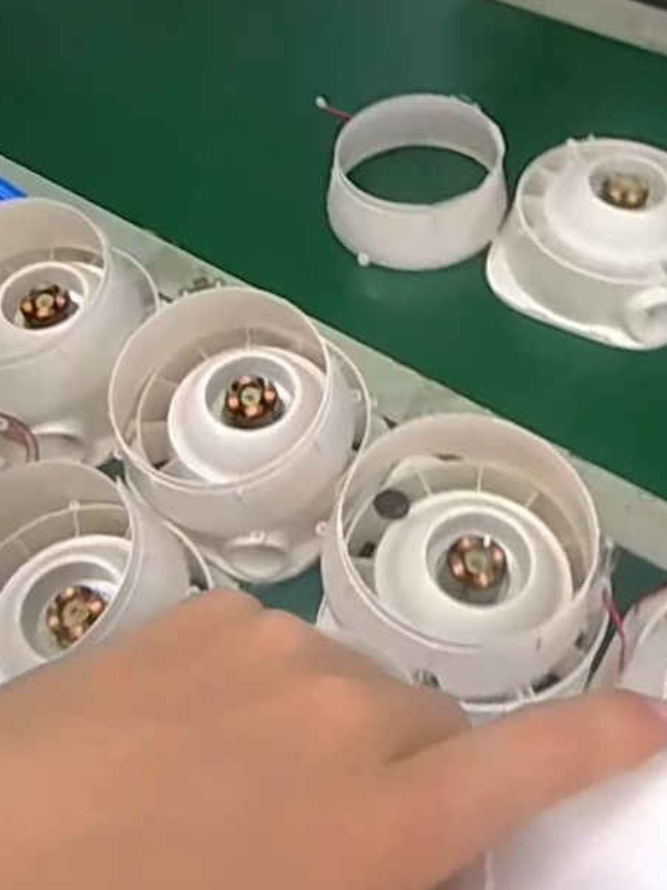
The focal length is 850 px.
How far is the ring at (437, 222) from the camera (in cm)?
58.8
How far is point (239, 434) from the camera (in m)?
0.417
